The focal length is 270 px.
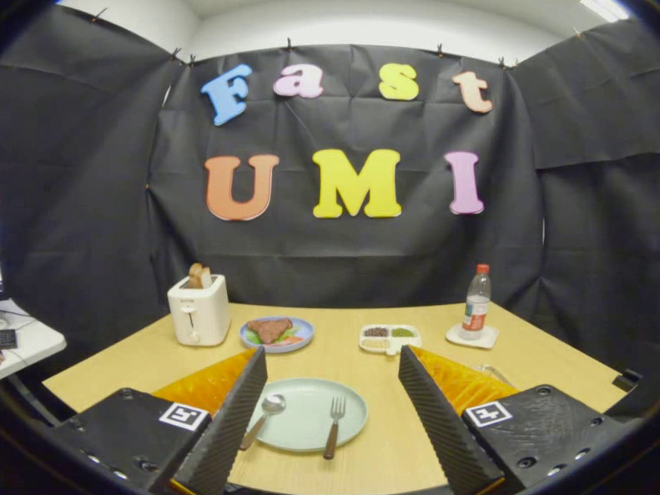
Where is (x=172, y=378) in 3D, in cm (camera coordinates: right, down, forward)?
(-32.4, 31.3, 41.4)

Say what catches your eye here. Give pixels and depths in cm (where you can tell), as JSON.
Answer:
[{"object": "wire holder", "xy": [494, 375]}, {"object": "plate", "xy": [308, 437]}, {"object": "spoon", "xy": [269, 408], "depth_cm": 36.7}, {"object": "counter", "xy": [531, 365], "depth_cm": 40.9}]

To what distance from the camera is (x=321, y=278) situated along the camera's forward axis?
1.043m

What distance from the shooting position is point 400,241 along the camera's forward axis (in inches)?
40.22

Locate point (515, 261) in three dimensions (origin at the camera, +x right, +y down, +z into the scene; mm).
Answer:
(790, 82, 953)

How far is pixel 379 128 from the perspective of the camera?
979 millimetres

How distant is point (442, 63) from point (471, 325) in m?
1.319

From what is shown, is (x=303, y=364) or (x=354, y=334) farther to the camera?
(x=354, y=334)

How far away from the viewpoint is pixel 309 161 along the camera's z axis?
1.000 m

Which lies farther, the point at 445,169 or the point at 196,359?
the point at 445,169

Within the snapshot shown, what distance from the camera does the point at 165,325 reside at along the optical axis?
65.8 cm

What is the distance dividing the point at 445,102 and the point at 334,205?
0.748 meters

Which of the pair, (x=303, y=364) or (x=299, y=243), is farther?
(x=299, y=243)

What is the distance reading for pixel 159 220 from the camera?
977 mm

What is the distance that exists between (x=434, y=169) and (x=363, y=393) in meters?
0.943

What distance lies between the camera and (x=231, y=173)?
3.278 ft

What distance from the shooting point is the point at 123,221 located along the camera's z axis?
0.831m

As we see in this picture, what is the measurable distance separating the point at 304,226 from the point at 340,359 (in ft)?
1.992
